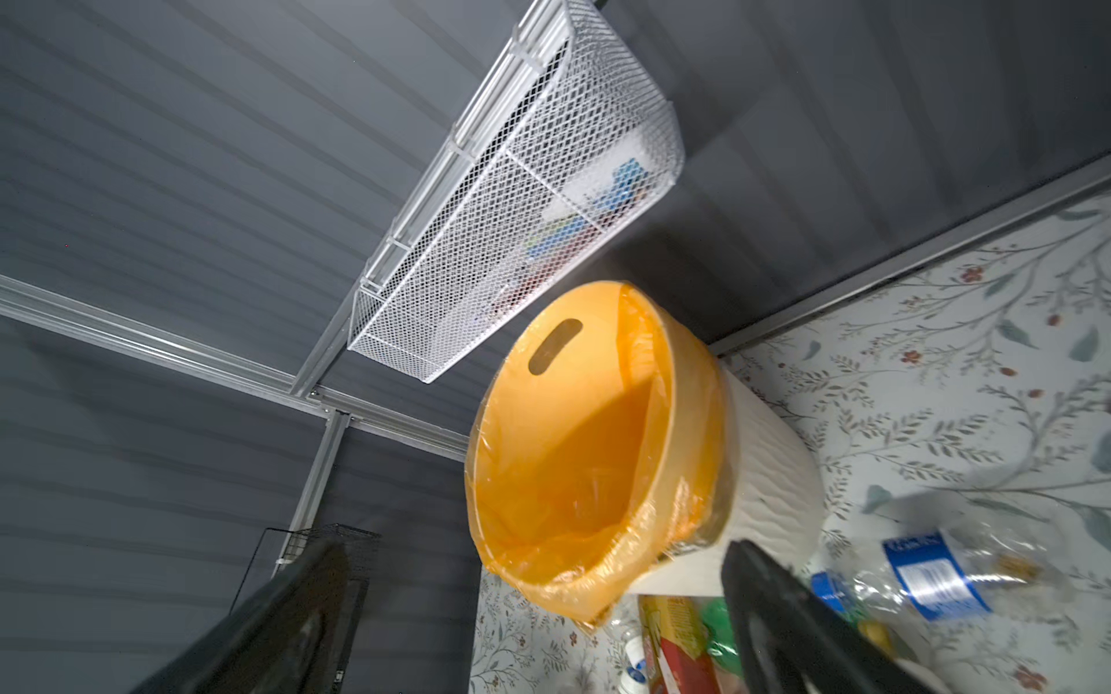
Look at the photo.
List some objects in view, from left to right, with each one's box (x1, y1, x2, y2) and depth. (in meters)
- white wire basket: [348, 0, 684, 382]; 0.250 m
- orange plastic bag: [466, 282, 732, 623]; 0.497 m
- clear plastic bottle: [602, 595, 645, 684]; 0.544 m
- red and yellow carton: [638, 596, 720, 694]; 0.406 m
- green plastic bottle: [700, 597, 743, 677]; 0.403 m
- clear plastic bottle: [811, 515, 1072, 621]; 0.299 m

